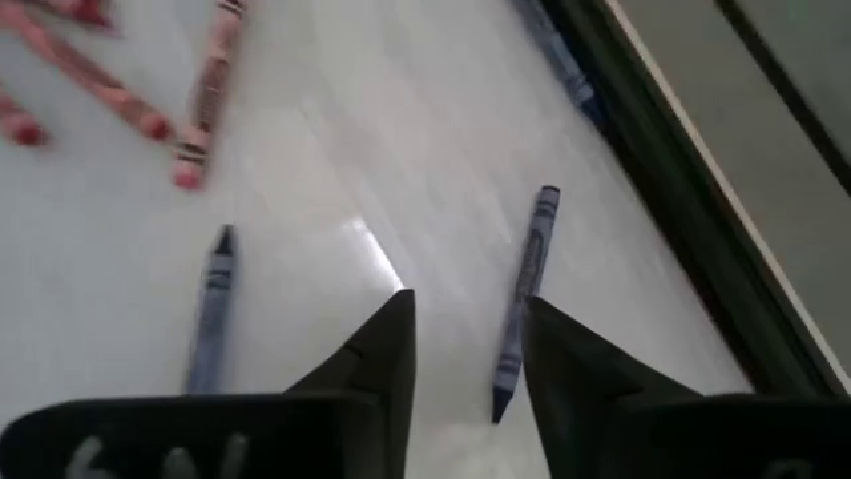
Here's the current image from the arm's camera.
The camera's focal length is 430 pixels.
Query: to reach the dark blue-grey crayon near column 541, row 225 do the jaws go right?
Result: yes
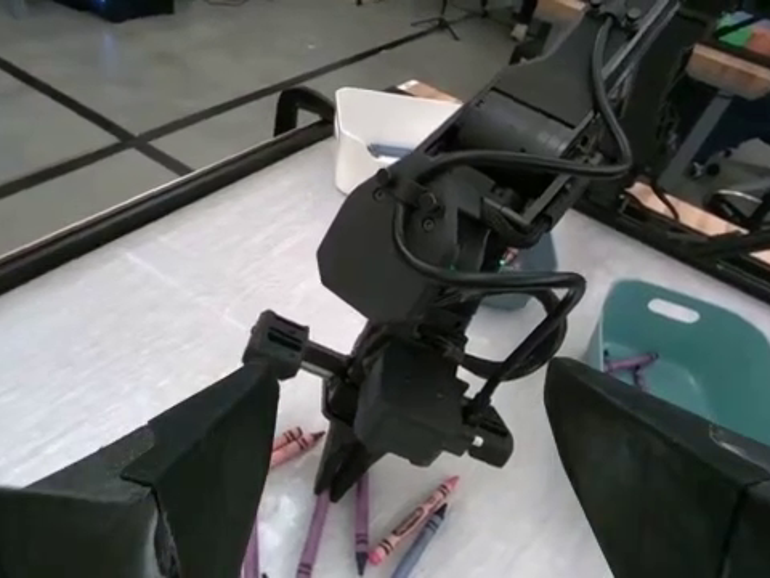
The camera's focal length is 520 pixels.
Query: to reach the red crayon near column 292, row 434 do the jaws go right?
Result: no
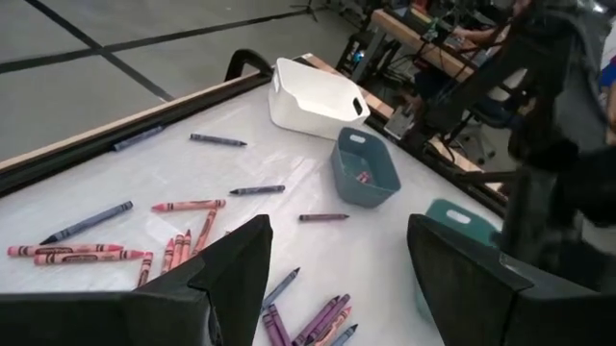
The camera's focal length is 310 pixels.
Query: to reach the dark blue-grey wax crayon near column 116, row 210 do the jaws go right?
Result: no
